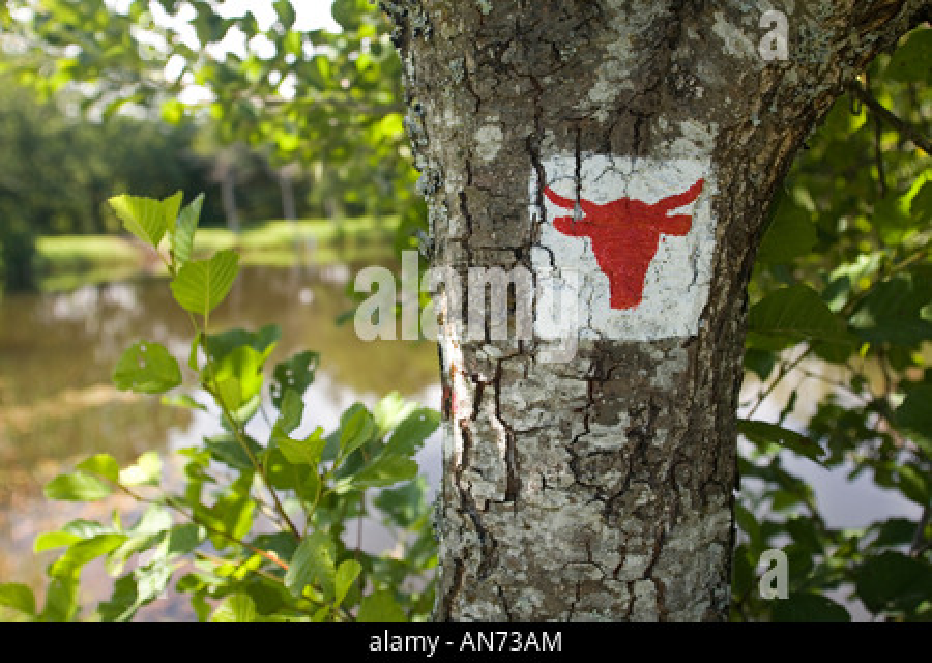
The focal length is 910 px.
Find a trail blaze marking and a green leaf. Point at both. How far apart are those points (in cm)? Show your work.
Trail blaze marking: at (622, 245), depth ~ 59.2 cm
Green leaf: at (796, 315), depth ~ 72.7 cm
Offset across the image ~ 16.8 cm
Depth offset = 72.7 - 59.2 = 13.5 cm
Straight-line distance = sqrt(offset across the image**2 + depth offset**2) = sqrt(16.8**2 + 13.5**2) = 21.6 cm
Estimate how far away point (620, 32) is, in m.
0.57
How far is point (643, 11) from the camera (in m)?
0.56
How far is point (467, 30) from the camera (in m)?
0.58
